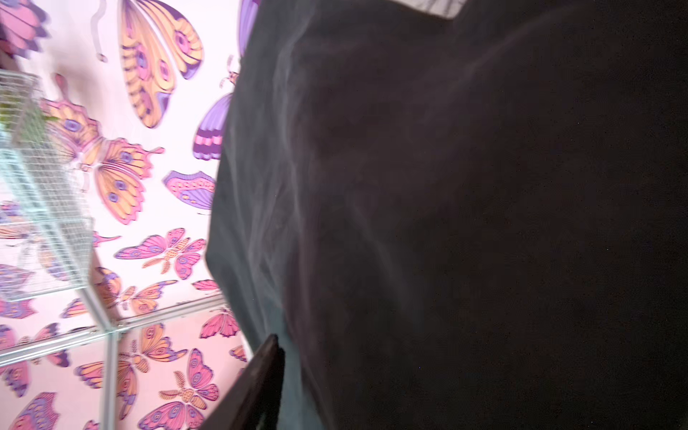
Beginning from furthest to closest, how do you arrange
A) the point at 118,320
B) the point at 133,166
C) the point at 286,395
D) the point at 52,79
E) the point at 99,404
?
the point at 118,320 → the point at 99,404 → the point at 133,166 → the point at 52,79 → the point at 286,395

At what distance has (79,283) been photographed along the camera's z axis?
1.909ft

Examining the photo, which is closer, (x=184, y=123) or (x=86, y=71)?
(x=86, y=71)

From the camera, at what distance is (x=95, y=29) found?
34.0 centimetres

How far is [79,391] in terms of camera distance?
0.682 metres

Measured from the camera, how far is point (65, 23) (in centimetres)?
32.5

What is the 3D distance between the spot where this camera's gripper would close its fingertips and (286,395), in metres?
0.030

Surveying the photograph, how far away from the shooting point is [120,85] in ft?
1.296

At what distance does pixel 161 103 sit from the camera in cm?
43.6

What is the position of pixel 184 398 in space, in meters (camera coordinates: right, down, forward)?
(-0.482, 0.549, 0.755)

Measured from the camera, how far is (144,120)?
1.458 ft

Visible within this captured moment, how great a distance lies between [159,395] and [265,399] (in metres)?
0.968

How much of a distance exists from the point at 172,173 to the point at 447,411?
0.632 m

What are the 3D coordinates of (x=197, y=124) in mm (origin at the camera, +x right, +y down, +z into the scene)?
(-286, -162, 489)

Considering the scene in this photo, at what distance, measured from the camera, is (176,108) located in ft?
1.486

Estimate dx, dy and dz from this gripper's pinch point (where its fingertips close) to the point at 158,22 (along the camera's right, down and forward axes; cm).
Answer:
(-27.2, -31.6, 26.7)

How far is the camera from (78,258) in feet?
1.768

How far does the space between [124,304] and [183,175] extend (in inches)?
20.26

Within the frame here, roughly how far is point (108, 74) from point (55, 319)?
27.95 inches

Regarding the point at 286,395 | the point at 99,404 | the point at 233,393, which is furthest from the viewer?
the point at 99,404

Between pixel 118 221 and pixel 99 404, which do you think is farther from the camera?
pixel 99 404

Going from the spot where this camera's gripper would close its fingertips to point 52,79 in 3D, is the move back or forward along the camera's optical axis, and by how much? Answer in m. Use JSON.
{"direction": "forward", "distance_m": 0.261}

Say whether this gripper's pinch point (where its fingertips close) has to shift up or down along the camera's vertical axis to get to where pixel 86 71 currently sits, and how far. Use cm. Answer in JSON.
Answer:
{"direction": "up", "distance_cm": 24.8}

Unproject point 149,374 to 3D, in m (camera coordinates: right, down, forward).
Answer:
(-0.594, 0.483, 0.760)

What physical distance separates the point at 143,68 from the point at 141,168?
0.193 meters

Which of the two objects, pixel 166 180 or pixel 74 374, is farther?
pixel 74 374

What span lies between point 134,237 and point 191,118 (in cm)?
34.9
